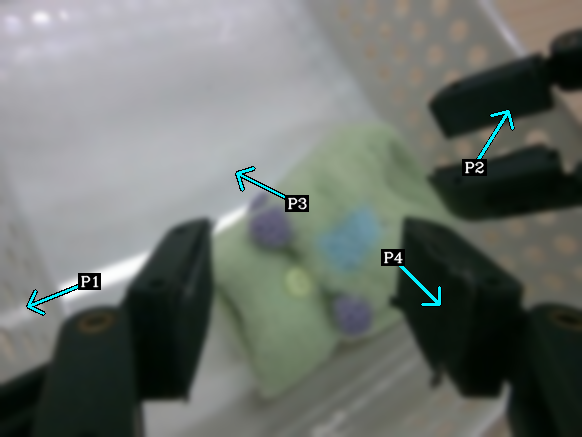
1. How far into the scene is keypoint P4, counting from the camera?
8.0 cm from the camera.
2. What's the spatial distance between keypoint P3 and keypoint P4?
About 13.8 cm, straight-line.
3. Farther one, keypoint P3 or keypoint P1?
Keypoint P3 sits farther back.
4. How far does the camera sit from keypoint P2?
Close to 15.8 cm.
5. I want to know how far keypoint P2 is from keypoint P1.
It's about 18.6 cm.
